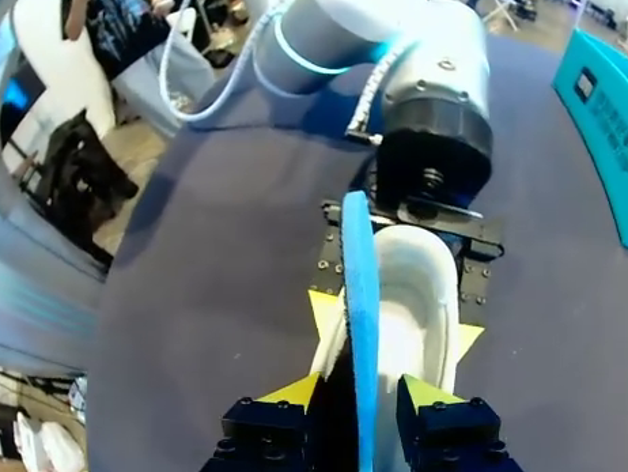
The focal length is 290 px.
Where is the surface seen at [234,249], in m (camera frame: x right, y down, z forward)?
(-0.080, 0.012, 0.281)

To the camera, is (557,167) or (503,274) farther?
(557,167)

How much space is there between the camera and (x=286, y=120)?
0.367 meters

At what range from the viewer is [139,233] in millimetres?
328

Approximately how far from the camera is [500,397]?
0.541ft

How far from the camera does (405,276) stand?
0.422 feet

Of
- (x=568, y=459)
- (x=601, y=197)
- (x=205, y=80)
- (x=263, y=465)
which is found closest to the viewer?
(x=263, y=465)

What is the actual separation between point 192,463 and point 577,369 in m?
0.370

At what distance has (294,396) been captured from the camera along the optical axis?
92 millimetres

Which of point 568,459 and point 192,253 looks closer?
point 568,459

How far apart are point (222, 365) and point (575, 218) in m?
0.400

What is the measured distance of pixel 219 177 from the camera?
337 mm

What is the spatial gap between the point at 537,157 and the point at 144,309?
0.500 metres

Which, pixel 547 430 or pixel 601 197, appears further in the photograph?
pixel 601 197

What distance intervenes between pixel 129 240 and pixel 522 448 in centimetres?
48.7

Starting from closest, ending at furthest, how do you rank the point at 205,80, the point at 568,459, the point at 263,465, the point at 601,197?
the point at 263,465
the point at 568,459
the point at 601,197
the point at 205,80

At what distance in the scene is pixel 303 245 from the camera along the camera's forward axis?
267 millimetres

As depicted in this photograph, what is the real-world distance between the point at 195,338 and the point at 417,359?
0.207 meters

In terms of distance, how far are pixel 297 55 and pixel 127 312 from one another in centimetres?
32.8

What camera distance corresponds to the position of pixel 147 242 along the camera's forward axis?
1.035 ft

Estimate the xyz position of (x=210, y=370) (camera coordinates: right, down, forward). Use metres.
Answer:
(-0.099, 0.116, 0.226)

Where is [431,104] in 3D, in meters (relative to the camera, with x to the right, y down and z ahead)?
(0.060, -0.073, 0.134)

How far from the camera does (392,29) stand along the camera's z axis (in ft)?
0.660
